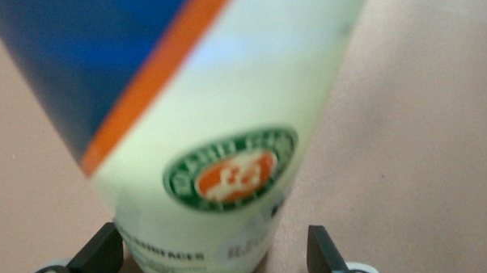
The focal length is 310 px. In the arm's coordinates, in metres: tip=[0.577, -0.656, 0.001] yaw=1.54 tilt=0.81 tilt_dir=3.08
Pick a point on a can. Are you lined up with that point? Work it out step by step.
Can: pixel (216, 90)
Spot straight below the gripper: (215, 243)
Gap right in the picture ≈ 0.004 m
Gap up in the picture ≈ -0.015 m, ignoring height (the point only appears above the landing spot because of the viewpoint)
Picture right, in the arm's axes = (cos(yaw), sin(yaw)) = (cos(1.54), sin(1.54)) = (0.031, 1.000)
Picture up, in the arm's axes = (-sin(yaw), cos(yaw)) = (-1.000, 0.031)
Move = gap right · picture right + gap up · picture up = 0.004 · (0.031, 1.000) + (-0.015) · (-1.000, 0.031) = (0.015, 0.004) m
Goal = tip + move = (0.577, -0.656) + (0.015, 0.004) = (0.592, -0.652) m
Distance to move = √(0.015² + 0.004²) = 0.016 m
Lined up (within 0.02 m)? 0.016 < 0.02, so yes
